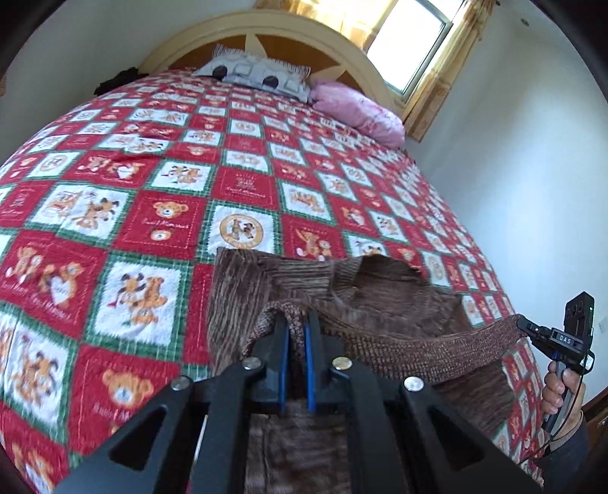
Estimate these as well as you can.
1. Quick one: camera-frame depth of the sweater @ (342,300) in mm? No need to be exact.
246
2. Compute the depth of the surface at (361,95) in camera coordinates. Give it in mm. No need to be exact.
1067
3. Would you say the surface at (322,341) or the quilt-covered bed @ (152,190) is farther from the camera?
quilt-covered bed @ (152,190)
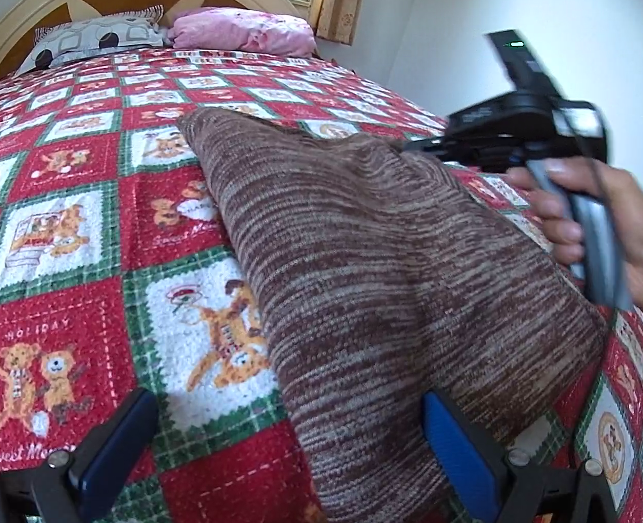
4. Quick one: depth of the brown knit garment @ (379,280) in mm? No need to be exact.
113
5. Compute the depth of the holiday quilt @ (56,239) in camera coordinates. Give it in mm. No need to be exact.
131
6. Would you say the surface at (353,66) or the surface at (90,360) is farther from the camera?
surface at (353,66)
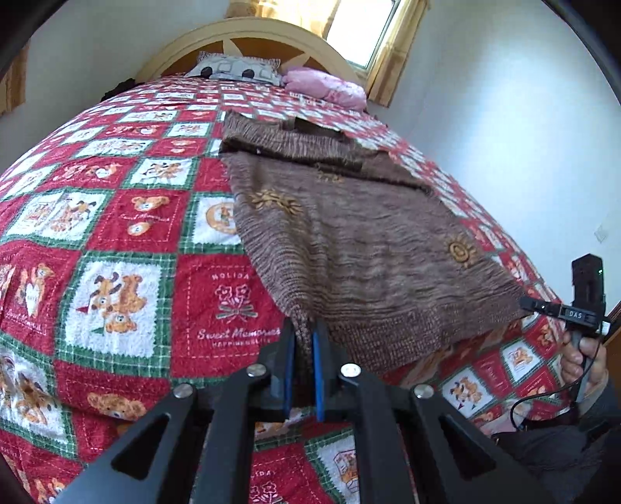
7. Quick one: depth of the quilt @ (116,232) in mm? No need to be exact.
161
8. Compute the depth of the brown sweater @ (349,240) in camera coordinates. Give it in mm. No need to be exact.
240
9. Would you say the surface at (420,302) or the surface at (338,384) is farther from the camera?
surface at (420,302)
